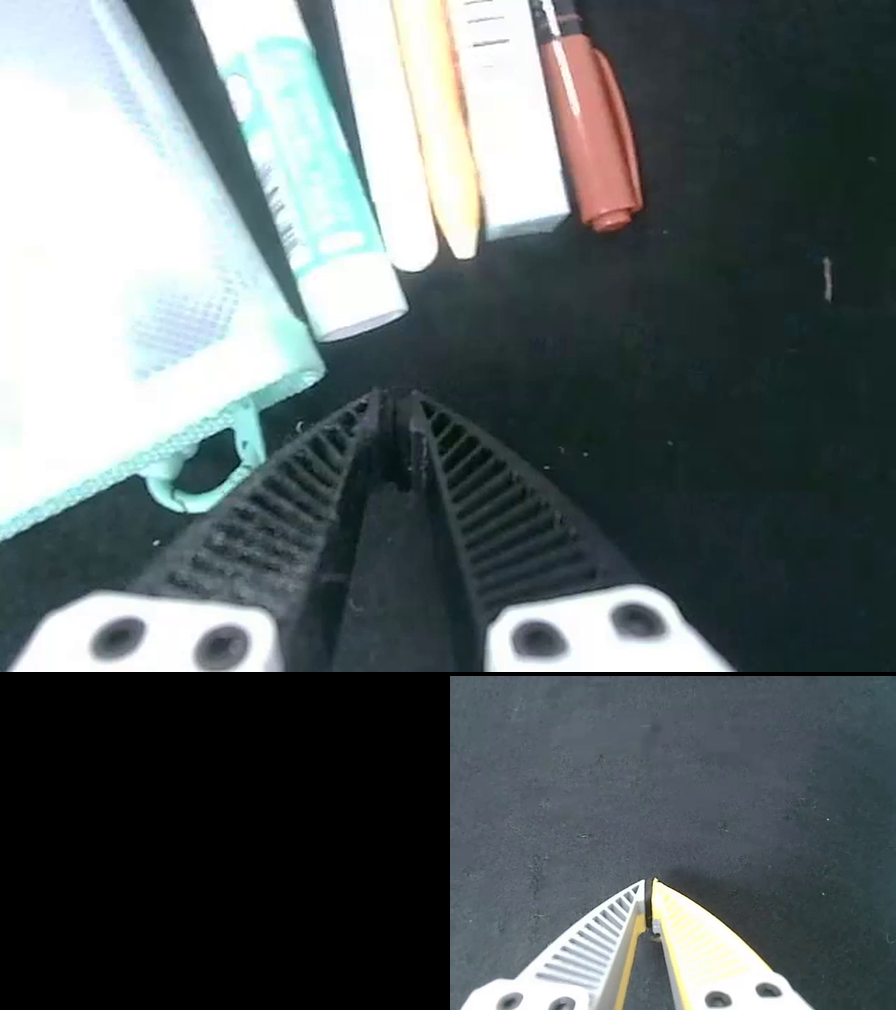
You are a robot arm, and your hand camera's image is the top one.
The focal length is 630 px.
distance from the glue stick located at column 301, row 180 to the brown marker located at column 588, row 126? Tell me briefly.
Estimated: 2.8 inches.

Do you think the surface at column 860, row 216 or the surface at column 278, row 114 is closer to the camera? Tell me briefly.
Looks like the surface at column 278, row 114.

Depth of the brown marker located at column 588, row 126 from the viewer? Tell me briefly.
The depth is 6.1 inches.

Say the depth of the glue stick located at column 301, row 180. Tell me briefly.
About 5.4 inches.

